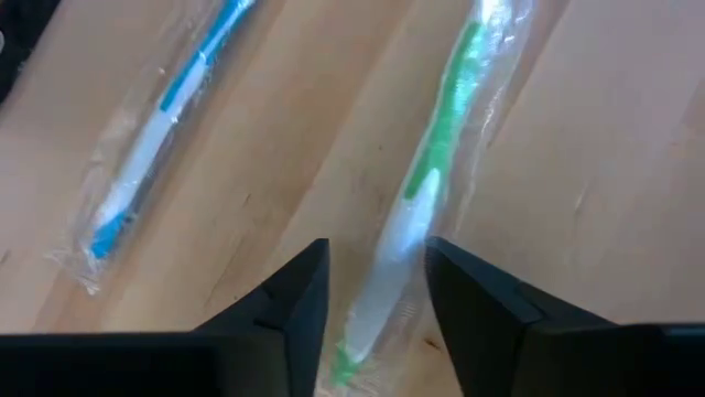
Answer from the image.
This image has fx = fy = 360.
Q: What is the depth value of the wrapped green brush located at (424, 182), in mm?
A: 111
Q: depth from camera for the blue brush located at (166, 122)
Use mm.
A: 133
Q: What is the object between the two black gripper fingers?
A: It is a long, thin green and white item in a clear plastic wrapper, possibly a toothbrush.
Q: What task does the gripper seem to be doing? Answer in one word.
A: Grasping
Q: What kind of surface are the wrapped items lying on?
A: On a wooden surface
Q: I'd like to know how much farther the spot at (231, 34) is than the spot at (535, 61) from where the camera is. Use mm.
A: 22
